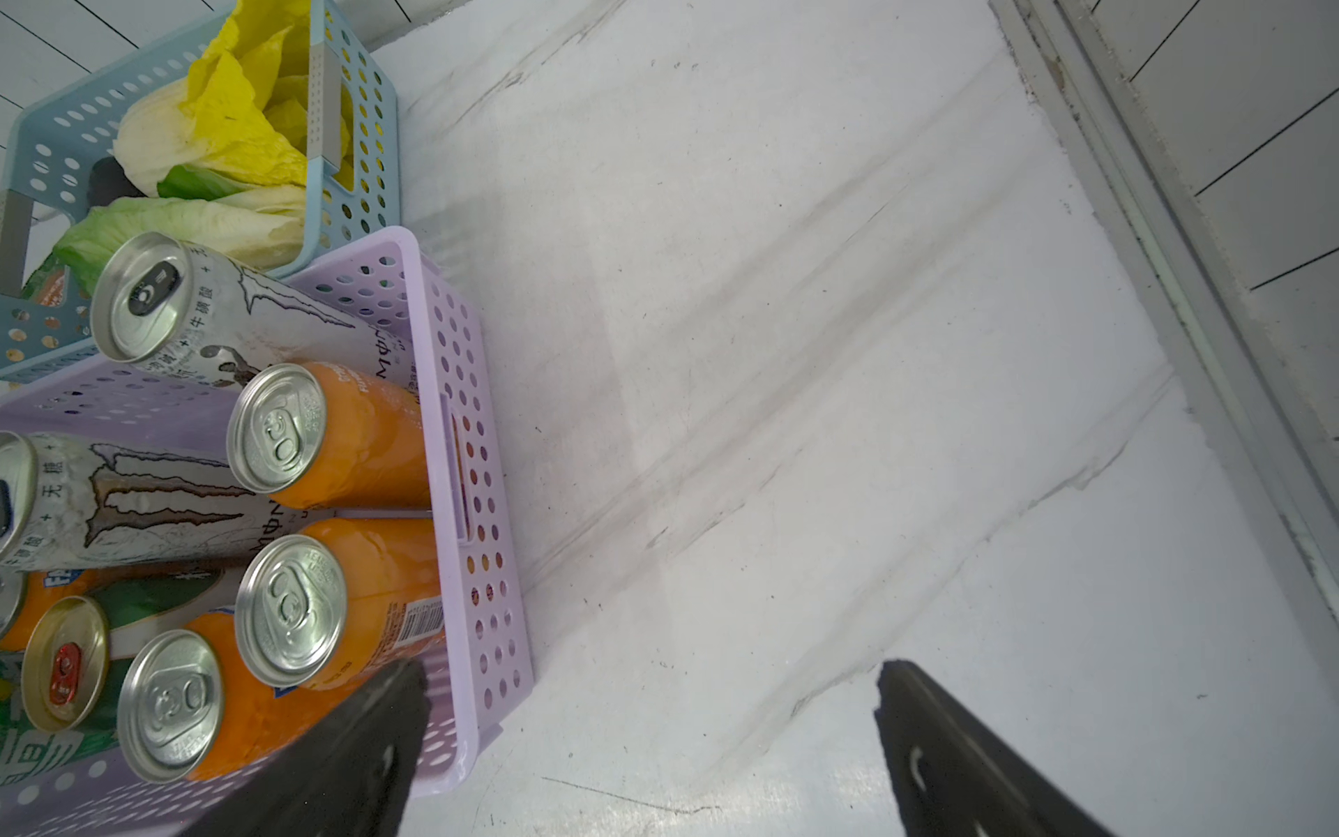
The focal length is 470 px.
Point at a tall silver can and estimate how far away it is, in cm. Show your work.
Location: (188, 315)
Opposite edges: (241, 387), (273, 279)
Span in the image = √((273 − 241)² + (387 − 279)²) = 113 px
True span ≈ 5.0 cm
Distance from the camera = focal length × true span ÷ span in the image = 470 × 5.0 ÷ 113 = 20.8 cm
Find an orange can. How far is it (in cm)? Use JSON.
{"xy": [323, 425], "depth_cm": 19.9}
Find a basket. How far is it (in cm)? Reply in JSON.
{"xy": [485, 672], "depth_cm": 22.6}
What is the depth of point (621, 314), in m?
0.302
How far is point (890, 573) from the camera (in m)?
0.242
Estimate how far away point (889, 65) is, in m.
0.292
